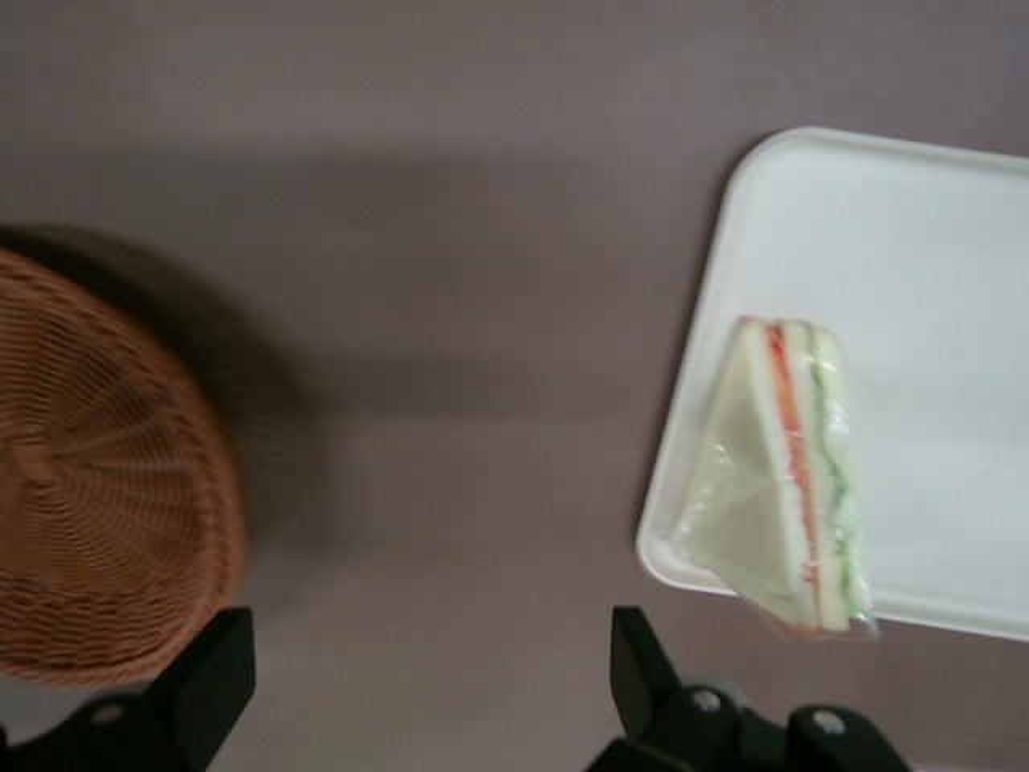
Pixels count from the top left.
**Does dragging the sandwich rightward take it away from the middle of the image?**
Yes

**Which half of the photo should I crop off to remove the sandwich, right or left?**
Right

